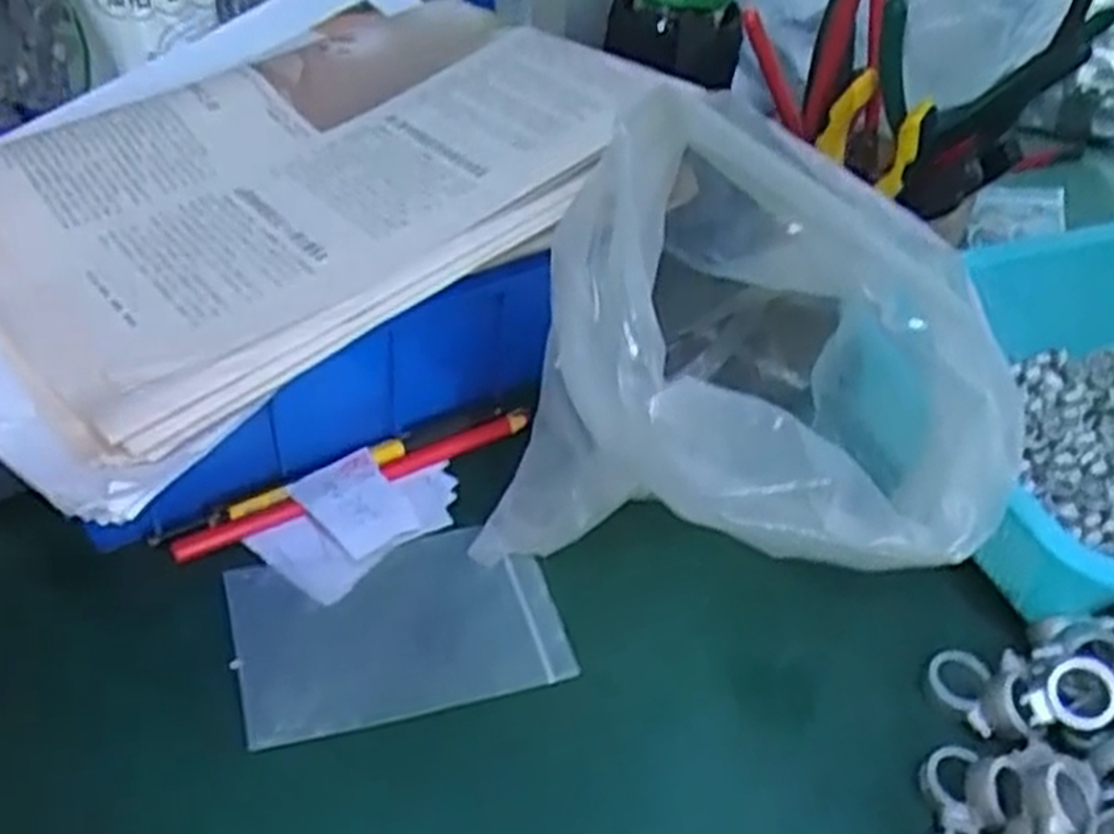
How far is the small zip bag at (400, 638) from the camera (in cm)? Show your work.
Edges: (229, 665), (551, 597)
Physical size across the view ≈ 13.1 cm
Size in the image = √((551 − 229)² + (665 − 597)²) = 329 px
Focal length ≈ 1020 px
Depth = focal length × physical size ÷ size in the image = 1020 × 13.1 ÷ 329 = 40.6 cm
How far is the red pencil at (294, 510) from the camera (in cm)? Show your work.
Edges: (170, 555), (530, 418)
Physical size across the view ≈ 17.0 cm
Size in the image = √((530 − 170)² + (555 − 418)²) = 385 px
Depth = focal length × physical size ÷ size in the image = 1020 × 17.0 ÷ 385 = 45.0 cm
